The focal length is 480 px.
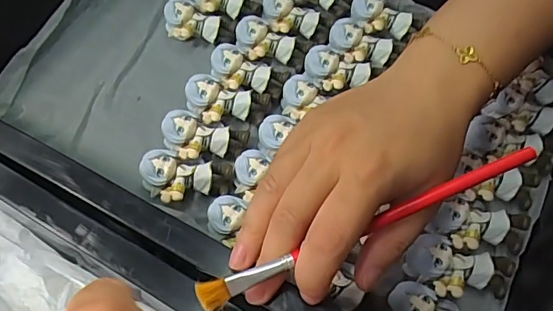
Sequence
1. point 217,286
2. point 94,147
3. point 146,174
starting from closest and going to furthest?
point 217,286 → point 146,174 → point 94,147

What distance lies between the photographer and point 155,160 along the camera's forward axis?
1.065ft

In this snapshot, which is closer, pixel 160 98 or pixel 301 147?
pixel 301 147

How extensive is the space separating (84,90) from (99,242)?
186 millimetres

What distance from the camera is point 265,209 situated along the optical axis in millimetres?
218

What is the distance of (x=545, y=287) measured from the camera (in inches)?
11.97

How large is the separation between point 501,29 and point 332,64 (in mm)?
147

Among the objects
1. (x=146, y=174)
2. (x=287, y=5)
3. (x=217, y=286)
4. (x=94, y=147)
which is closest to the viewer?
(x=217, y=286)

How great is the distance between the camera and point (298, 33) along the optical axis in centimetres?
40.7

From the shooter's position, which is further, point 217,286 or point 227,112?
point 227,112

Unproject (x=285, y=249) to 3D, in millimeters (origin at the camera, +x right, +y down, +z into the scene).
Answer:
(4, 41, 209)

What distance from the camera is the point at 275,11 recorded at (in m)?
0.400

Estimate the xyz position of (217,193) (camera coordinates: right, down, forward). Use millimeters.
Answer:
(-43, 27, 341)

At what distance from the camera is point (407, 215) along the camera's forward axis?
21.6 cm

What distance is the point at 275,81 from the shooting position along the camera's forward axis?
37.9cm

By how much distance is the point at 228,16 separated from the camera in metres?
0.417

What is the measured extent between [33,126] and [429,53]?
0.289m

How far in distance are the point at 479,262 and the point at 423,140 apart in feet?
0.420

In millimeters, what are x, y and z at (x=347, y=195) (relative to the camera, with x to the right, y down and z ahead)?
(29, 17, 198)

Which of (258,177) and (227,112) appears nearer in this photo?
(258,177)

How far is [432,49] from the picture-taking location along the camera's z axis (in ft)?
0.806

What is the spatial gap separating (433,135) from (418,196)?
28mm

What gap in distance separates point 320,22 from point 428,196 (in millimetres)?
229
